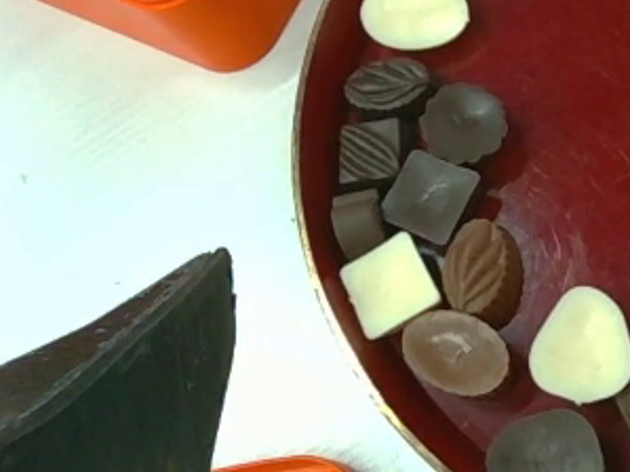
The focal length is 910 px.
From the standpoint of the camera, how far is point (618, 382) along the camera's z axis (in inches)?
10.26

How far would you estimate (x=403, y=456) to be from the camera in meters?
0.30

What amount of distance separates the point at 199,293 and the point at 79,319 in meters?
0.25

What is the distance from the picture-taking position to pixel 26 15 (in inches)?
16.89

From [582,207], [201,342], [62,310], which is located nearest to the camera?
[201,342]

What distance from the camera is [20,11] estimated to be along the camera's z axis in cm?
43.1

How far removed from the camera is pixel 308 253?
1.006ft

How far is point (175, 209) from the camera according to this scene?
366 millimetres

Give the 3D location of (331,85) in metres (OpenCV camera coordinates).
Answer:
(0.007, -0.055, 0.332)

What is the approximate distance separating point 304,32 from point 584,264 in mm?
151

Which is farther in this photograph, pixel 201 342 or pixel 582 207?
pixel 582 207

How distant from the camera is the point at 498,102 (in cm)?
30.2

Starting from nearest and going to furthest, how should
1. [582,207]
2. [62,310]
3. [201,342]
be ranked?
1. [201,342]
2. [582,207]
3. [62,310]

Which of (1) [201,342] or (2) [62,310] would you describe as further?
(2) [62,310]

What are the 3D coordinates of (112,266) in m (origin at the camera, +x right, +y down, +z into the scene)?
(-0.076, 0.011, 0.370)

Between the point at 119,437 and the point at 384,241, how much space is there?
0.688 ft

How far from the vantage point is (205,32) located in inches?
13.68

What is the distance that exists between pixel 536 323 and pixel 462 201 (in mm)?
46

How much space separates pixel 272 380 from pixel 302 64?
12.4 centimetres

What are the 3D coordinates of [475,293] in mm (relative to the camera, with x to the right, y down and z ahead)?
(52, 18, 289)

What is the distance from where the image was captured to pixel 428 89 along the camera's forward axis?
0.32 metres

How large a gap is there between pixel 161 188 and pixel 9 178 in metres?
0.07
